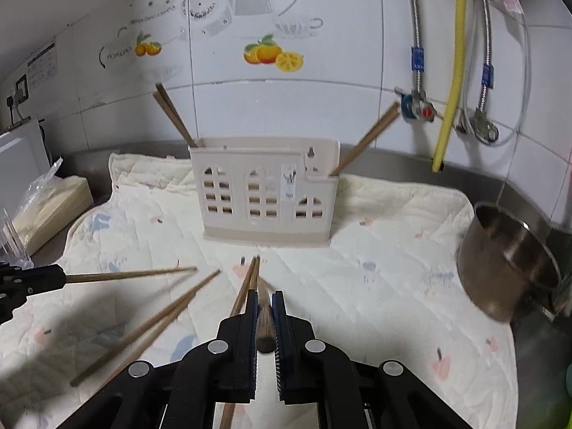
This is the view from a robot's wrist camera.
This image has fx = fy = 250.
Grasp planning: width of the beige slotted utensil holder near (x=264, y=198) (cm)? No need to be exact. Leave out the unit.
19
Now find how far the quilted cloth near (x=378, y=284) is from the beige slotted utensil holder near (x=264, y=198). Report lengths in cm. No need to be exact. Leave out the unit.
19
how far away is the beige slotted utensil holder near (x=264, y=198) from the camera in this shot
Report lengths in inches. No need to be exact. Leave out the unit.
13
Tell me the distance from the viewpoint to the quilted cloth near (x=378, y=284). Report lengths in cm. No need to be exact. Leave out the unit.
30
